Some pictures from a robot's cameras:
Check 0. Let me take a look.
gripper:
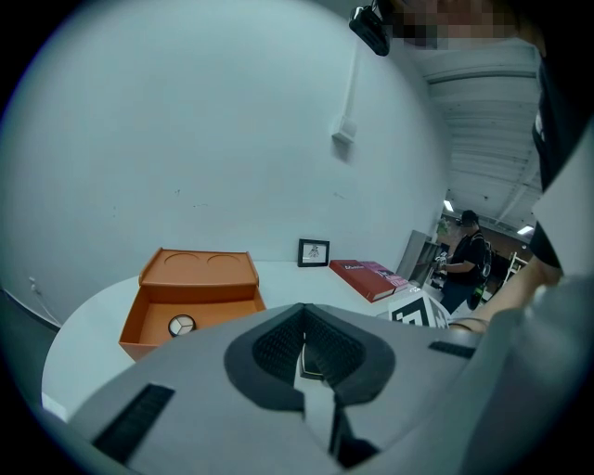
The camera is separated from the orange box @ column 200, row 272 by 0.265 m.
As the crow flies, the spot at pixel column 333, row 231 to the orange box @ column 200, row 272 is 0.536 m.
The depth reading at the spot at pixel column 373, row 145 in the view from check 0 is 0.573 m.
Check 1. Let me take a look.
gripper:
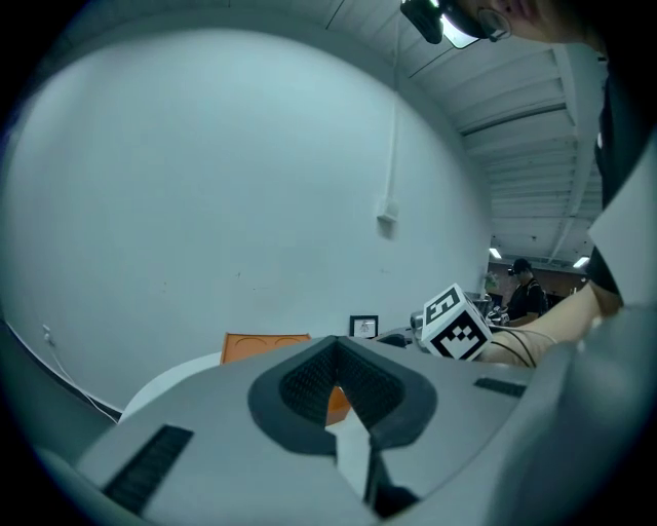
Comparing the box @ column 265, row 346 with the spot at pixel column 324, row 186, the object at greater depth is the spot at pixel column 324, row 186.
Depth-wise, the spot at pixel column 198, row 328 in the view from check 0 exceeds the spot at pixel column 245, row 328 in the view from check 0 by 0.133 m.
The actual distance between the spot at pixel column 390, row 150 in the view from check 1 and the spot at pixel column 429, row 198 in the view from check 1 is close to 0.370 m.
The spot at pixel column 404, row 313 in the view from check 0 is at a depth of 0.141 m.
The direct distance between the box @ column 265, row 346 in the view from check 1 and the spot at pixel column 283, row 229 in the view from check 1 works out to 0.356 m.
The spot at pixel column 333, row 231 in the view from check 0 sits 0.632 m from the camera.
